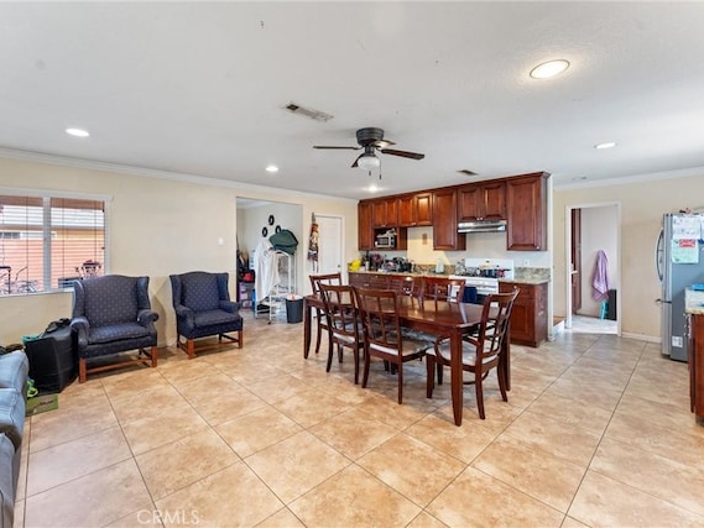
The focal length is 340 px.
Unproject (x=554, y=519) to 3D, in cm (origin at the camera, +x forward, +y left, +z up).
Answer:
(172, -98, -125)

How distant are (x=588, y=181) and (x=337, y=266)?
4434 millimetres

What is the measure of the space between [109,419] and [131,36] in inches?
104

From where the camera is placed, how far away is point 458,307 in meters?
3.38

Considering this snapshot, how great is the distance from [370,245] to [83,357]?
16.7 ft

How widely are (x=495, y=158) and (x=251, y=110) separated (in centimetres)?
285

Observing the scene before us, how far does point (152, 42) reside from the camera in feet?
5.57

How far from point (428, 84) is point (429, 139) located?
43.1 inches

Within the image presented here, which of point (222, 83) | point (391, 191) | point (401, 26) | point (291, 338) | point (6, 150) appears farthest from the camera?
point (391, 191)

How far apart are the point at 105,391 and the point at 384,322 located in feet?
8.77

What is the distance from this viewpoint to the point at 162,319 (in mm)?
4482

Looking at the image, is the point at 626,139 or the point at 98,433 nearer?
the point at 98,433

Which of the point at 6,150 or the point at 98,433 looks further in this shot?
the point at 6,150

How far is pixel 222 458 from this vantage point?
214 cm

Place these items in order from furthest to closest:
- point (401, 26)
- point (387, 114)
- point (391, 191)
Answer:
point (391, 191), point (387, 114), point (401, 26)

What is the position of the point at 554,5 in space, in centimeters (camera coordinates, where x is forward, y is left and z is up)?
(155, -89, 114)

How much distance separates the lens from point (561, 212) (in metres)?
5.73

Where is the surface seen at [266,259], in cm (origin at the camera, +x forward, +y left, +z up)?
(589, 151, 9)

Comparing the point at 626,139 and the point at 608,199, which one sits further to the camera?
the point at 608,199

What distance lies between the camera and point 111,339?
10.9ft

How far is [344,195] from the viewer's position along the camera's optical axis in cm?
672

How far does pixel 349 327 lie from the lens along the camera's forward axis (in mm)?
3859

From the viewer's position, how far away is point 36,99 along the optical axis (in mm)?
2288
